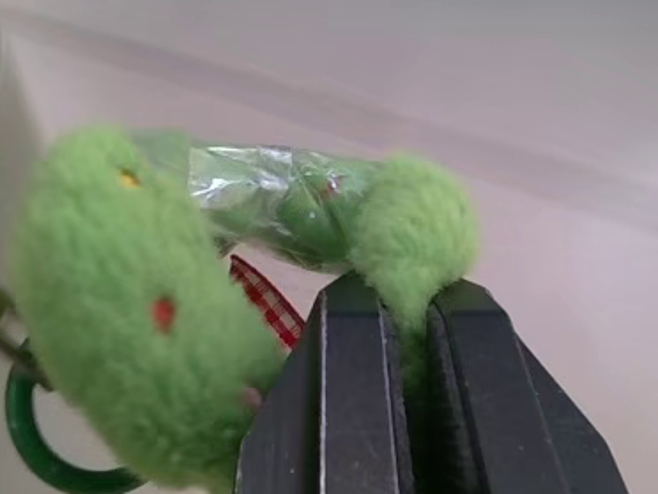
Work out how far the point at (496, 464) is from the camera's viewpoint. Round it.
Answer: That's 6cm.
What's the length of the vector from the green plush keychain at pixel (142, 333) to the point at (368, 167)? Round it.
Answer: That's roughly 4cm.
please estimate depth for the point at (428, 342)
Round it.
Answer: 8cm or so.
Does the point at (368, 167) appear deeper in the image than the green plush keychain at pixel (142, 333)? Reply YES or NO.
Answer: YES
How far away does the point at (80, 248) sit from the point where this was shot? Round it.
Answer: About 8cm.
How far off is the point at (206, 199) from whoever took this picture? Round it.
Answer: It's roughly 10cm from the lens.
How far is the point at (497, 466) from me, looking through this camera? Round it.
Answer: 6cm from the camera.
